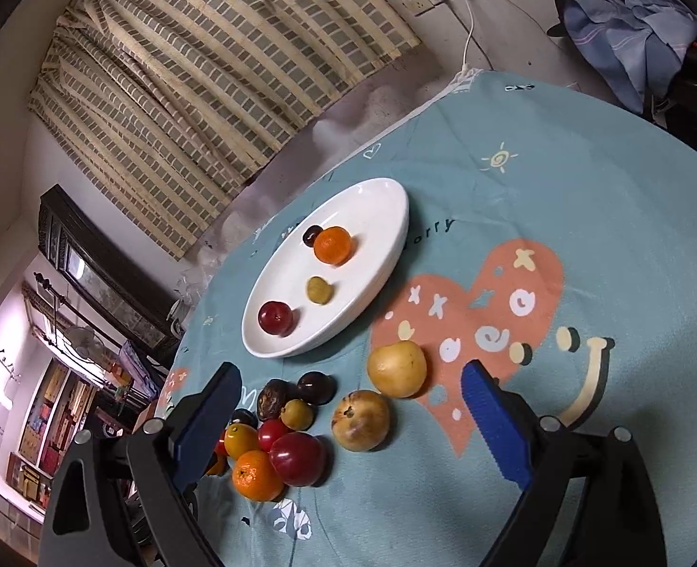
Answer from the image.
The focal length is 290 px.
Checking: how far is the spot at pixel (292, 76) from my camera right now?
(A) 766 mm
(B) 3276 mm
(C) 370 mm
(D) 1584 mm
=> A
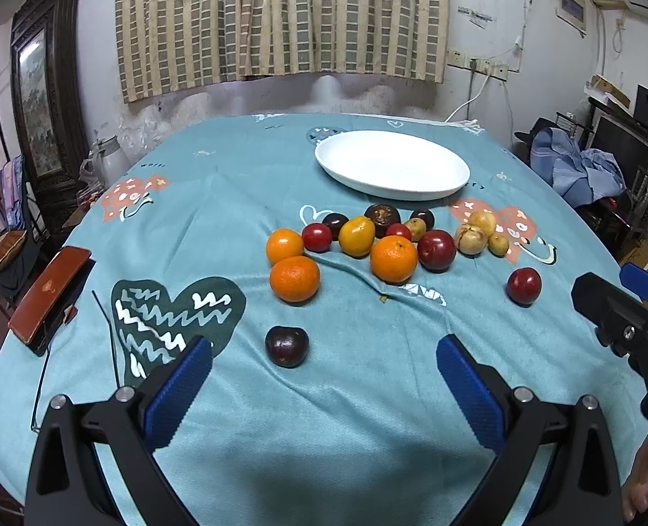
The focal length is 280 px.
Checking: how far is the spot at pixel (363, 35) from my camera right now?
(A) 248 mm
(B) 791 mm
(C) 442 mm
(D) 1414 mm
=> B
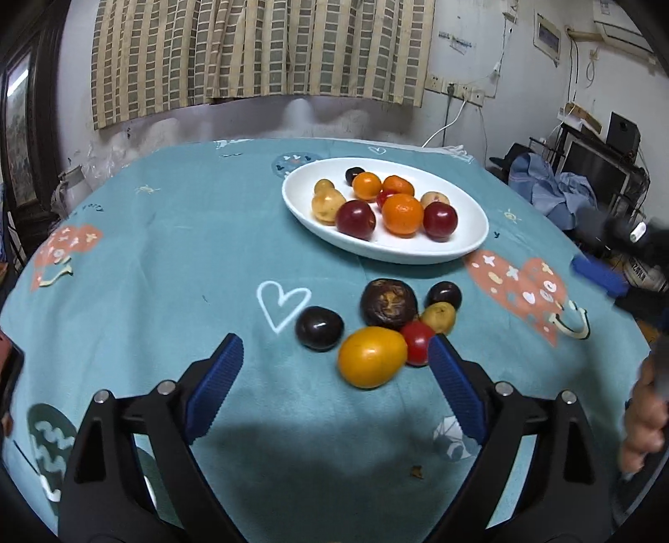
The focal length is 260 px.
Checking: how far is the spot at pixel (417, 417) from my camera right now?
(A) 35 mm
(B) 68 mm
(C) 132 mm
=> C
